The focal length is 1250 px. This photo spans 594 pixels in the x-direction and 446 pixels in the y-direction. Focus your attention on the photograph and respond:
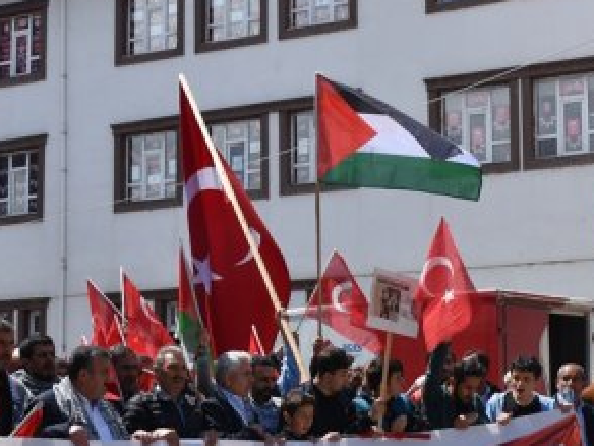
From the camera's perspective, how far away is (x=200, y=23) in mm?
27955

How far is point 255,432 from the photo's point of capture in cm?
798

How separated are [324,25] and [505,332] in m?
11.1

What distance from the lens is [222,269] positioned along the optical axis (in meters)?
10.3

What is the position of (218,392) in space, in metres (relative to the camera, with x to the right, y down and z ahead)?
(-0.52, 1.13, 8.27)

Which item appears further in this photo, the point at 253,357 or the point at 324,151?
the point at 324,151

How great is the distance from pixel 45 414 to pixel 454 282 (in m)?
3.92

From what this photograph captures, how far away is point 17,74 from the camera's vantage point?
98.5 ft

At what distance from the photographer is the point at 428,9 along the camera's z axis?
2539 cm

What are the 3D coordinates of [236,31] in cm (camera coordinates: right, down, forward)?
(-132, -414, 2762)

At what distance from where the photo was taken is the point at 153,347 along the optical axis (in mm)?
13600

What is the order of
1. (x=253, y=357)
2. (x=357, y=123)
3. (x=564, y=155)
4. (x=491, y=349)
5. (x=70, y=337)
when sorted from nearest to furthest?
1. (x=253, y=357)
2. (x=357, y=123)
3. (x=491, y=349)
4. (x=564, y=155)
5. (x=70, y=337)

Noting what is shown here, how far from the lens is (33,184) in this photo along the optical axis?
1154 inches

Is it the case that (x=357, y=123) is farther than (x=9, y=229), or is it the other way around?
(x=9, y=229)

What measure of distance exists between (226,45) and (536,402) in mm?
18890

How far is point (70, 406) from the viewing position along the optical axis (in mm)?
7189

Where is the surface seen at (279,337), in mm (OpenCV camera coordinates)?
(-152, 996, 10878)

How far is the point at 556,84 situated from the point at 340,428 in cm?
1670

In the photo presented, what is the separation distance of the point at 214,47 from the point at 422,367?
48.3ft

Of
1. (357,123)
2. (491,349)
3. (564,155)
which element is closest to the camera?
(357,123)

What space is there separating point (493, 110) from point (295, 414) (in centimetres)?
1720

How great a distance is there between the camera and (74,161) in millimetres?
28754

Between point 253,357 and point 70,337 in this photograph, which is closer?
point 253,357
